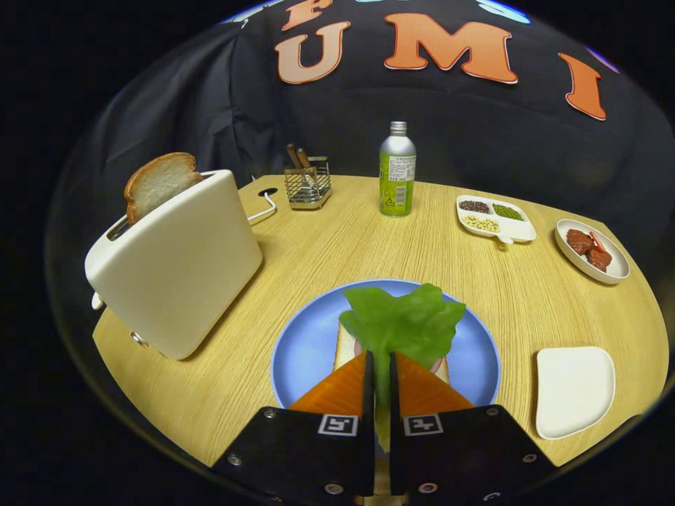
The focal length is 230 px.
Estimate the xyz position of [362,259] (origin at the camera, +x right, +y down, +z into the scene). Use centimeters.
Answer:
(3.6, 1.1, 33.4)

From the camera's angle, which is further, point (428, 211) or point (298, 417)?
point (428, 211)

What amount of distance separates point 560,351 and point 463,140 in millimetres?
625

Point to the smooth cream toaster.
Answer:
(179, 267)

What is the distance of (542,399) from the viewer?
10.4 cm

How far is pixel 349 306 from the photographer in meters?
0.237

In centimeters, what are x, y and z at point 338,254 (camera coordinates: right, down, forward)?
(0.1, 0.3, 35.0)

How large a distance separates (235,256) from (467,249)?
0.340 m

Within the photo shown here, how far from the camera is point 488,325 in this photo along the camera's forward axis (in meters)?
0.207

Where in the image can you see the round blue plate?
[306,345]

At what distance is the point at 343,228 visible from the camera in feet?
1.360

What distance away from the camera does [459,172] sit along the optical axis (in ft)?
1.881

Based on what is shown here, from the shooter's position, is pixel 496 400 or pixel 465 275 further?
pixel 465 275

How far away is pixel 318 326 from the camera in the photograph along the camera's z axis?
0.220 m

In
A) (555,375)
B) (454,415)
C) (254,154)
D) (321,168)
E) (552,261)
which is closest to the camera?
(454,415)

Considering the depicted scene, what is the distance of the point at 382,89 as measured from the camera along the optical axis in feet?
1.663

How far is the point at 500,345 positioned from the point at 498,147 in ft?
1.966

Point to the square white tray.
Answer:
[573, 390]

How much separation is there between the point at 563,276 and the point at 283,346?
16.36 inches

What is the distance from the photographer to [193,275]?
8.36 inches
